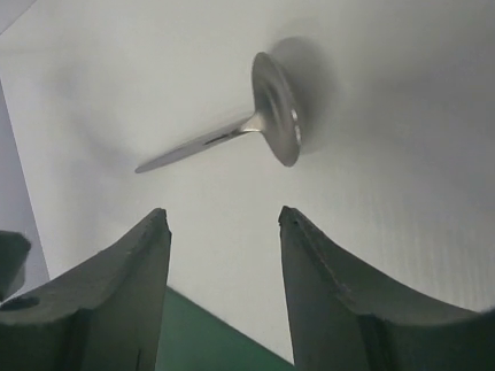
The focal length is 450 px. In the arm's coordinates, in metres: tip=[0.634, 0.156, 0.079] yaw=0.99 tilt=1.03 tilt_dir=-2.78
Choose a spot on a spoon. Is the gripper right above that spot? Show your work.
Spoon: pixel (276, 118)
Where the gripper would land: (345, 173)
Offset right in the picture ≈ -0.023 m
Offset up in the picture ≈ 0.021 m
Picture right, in the arm's axes = (cos(yaw), sin(yaw)) = (cos(0.99), sin(0.99)) = (0.549, 0.836)
Picture up, in the arm's axes = (-sin(yaw), cos(yaw)) = (-0.836, 0.549)
Move = offset right · picture right + offset up · picture up = -0.023 · (0.549, 0.836) + 0.021 · (-0.836, 0.549) = (-0.030, -0.008) m
Goal = tip + move = (0.634, 0.156) + (-0.030, -0.008) = (0.604, 0.148) m
Distance to move = √((-0.030)² + (-0.008)²) = 0.031 m
Lined up (within 0.02 m)? 0.031 ≥ 0.02, so no
